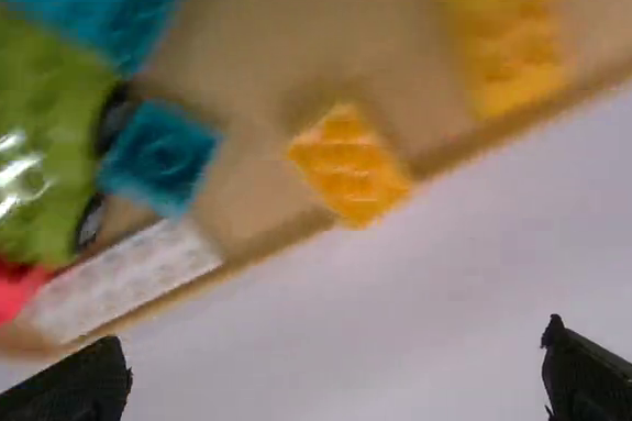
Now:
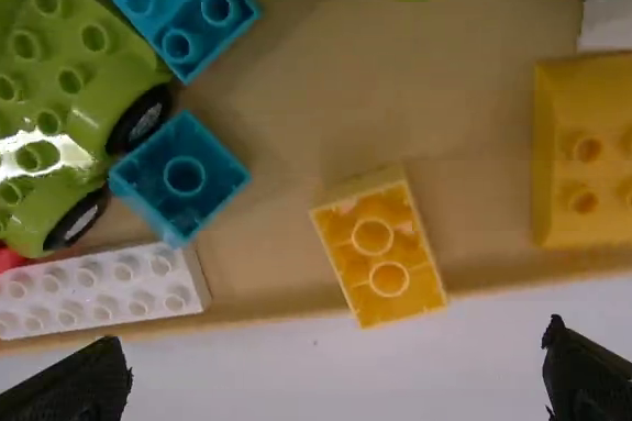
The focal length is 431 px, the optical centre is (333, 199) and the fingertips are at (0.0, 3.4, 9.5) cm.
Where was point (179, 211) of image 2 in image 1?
[173, 187]
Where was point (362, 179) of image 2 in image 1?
[317, 113]
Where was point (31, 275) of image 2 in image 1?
[66, 282]
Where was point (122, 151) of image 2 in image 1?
[103, 152]
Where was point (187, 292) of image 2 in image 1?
[200, 254]
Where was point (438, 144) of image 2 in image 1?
[372, 60]
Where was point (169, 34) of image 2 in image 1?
[111, 37]
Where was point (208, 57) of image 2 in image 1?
[150, 45]
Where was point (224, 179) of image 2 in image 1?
[202, 149]
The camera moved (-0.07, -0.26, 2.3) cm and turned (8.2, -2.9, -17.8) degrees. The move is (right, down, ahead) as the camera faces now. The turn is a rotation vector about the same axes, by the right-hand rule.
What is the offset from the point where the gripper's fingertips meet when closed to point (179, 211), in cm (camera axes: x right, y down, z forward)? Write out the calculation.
In image 1: (173, 187)
Lens distortion: small
Without the rotation = (173, 187) rotated by (-8.2, 2.9, 17.8) degrees = (199, 203)
Parallax in x = 199 - 179 = 20 px
Pixels from centre = 199 - 333 = -134 px
Depth = (focal length * move right - pixels from centre * move ahead) / parallax = (431 * (-0.07) - (-134) * 2.3) / 20 = (-30.17 - (-308.2)) / 20 = 278.03 / 20 = 13.9 cm
Right of the camera = (x - centre x) * depth / focal length = (179 - 333) * 13.9 / 431 = -5.0 cm
Down from the camera = (y - centre y) * depth / focal length = (211 - 199) * 13.9 / 431 = 0.4 cm
Offset = (right, down, depth) - fingertips = (-5.0, 0.4, 13.9) - (0.0, 3.4, 9.5) = (-5.0, -3.0, 4.4) cm
Between the fingers? no
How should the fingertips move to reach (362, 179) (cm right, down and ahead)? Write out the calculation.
In image 1: (317, 113)
Lens distortion: small
Without the rotation = (317, 113) rotated by (-8.2, 2.9, 17.8) degrees = (356, 177)
Parallax in x = 356 - 362 = -6 px, too small to triangulate
Depth by eye ≈ 14.8 cm
Right of the camera = (x - centre x) * depth / focal length = (362 - 333) * 14.8 / 431 = 1.0 cm
Down from the camera = (y - centre y) * depth / focal length = (179 - 199) * 14.8 / 431 = -0.7 cm
Offset = (right, down, depth) - fingertips = (1.0, -0.7, 14.8) - (0.0, 3.4, 9.5) = (1.0, -4.1, 5.3) cm
Between the fingers? no
